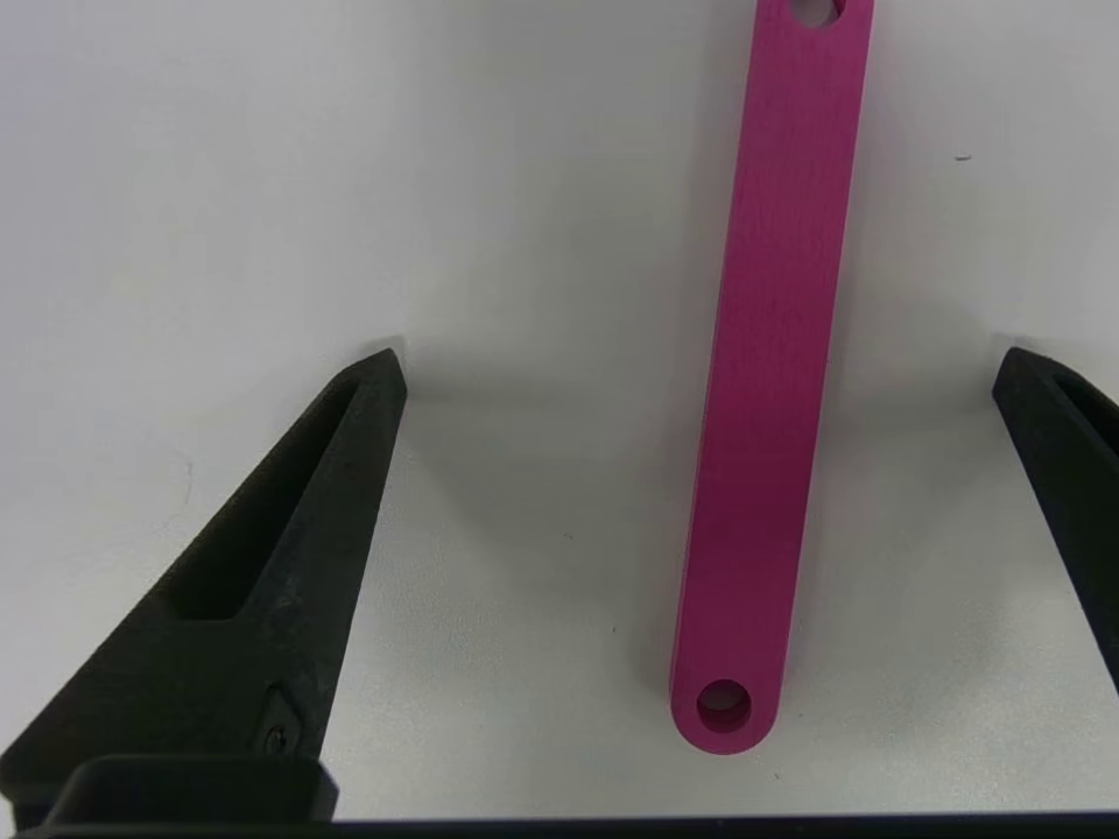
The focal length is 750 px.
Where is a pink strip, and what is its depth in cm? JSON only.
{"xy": [807, 71], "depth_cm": 11.5}
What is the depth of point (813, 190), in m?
0.117
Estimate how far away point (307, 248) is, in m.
0.128
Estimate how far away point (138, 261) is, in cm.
12.8
